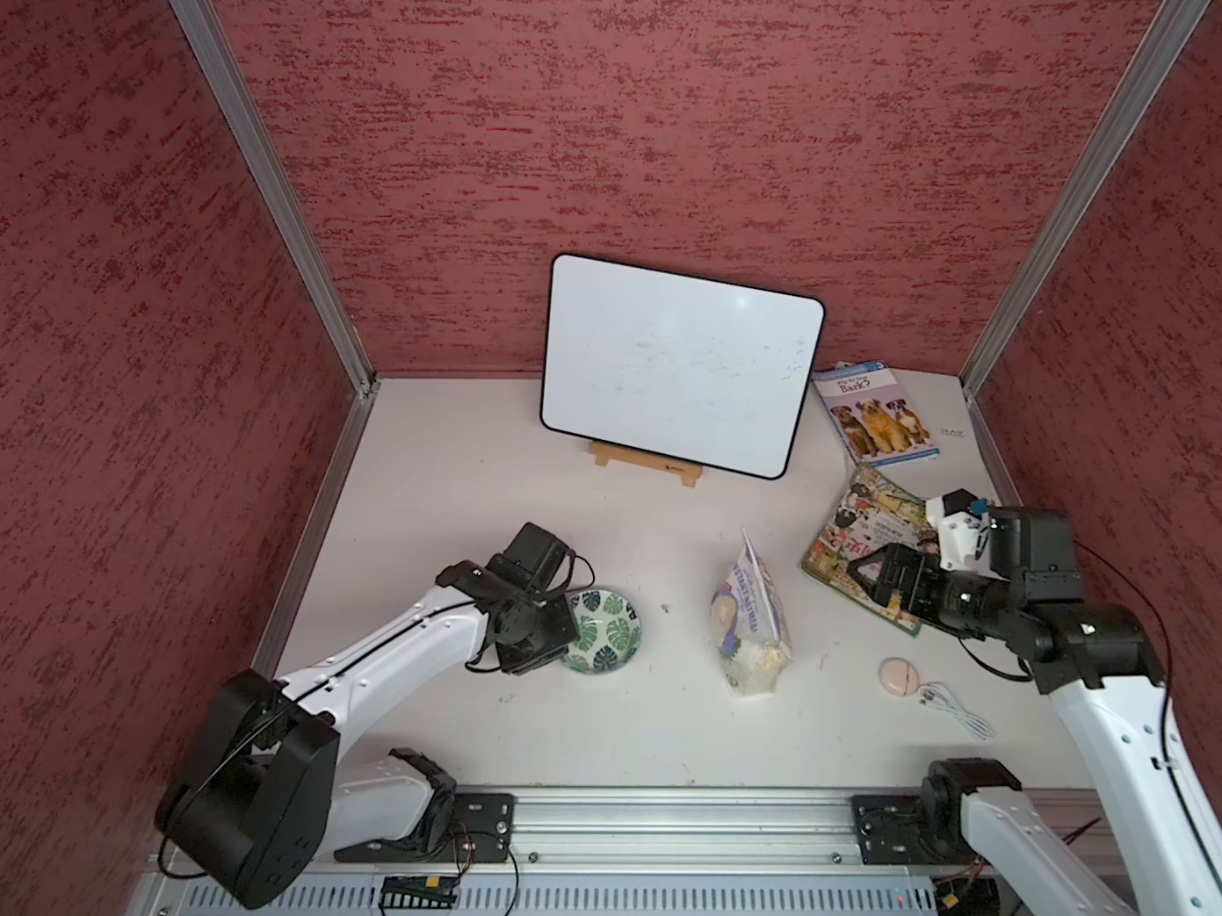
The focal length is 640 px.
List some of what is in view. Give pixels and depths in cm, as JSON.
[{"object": "wooden whiteboard easel stand", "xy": [690, 475], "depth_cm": 105.1}, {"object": "dog cover book", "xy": [879, 426], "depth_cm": 113.1}, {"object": "white whiteboard black frame", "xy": [706, 377], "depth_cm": 97.5}]
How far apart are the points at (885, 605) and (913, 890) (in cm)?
34.7
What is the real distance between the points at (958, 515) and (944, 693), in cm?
31.4
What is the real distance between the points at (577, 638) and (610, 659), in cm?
12.1
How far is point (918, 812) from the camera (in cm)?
74.3
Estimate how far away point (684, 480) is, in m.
1.077
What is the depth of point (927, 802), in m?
0.686
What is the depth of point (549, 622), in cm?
75.9
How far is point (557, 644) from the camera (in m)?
0.758
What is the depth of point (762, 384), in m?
0.960
